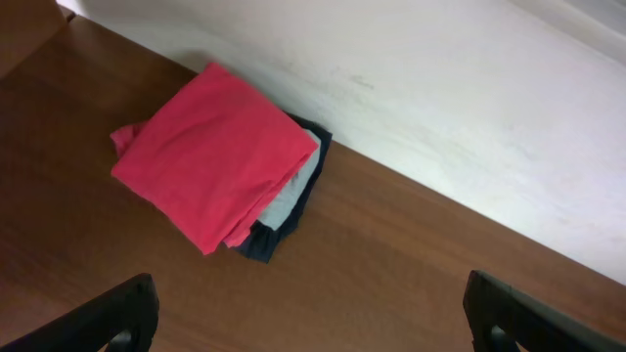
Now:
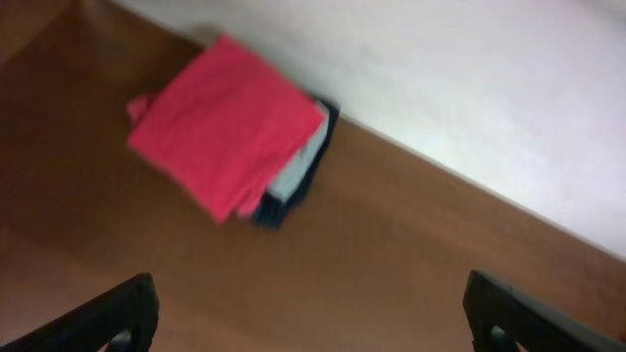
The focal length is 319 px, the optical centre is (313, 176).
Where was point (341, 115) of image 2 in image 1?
[333, 143]
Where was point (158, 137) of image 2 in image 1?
[144, 168]
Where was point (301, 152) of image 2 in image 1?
[292, 180]
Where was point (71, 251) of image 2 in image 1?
[48, 290]
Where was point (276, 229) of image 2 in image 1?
[268, 260]
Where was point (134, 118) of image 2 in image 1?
[119, 149]
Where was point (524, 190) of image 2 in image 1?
[520, 215]
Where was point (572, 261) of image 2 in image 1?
[571, 287]
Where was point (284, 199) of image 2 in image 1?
[275, 229]
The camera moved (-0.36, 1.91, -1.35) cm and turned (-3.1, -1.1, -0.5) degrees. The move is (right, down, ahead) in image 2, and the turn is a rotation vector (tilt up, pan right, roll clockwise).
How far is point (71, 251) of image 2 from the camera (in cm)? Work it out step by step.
In image 1: (48, 290)
Lens distortion: small
Without the rotation = (48, 290) rotated by (3.1, 1.1, 0.5) degrees = (62, 267)
Shift in y = 267 − 251 = 16 px
Pixels from centre = 267 − 176 = 91 px
Depth = (focal length × move down − pixels from centre × move ahead) / shift = (319 × 1.91 − 91 × (-1.35)) / 16 = (609.29 − (-122.85)) / 16 = 732.14 / 16 = 45.8 cm
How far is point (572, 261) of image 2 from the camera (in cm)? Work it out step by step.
In image 1: (571, 287)
Lens distortion: small
Without the rotation = (571, 287) rotated by (3.1, 1.1, 0.5) degrees = (576, 272)
Shift in y = 272 − 261 = 11 px
Pixels from centre = 272 − 176 = 96 px
Depth = (focal length × move down − pixels from centre × move ahead) / shift = (319 × 1.91 − 96 × (-1.35)) / 11 = (609.29 − (-129.6)) / 11 = 738.89 / 11 = 67.2 cm
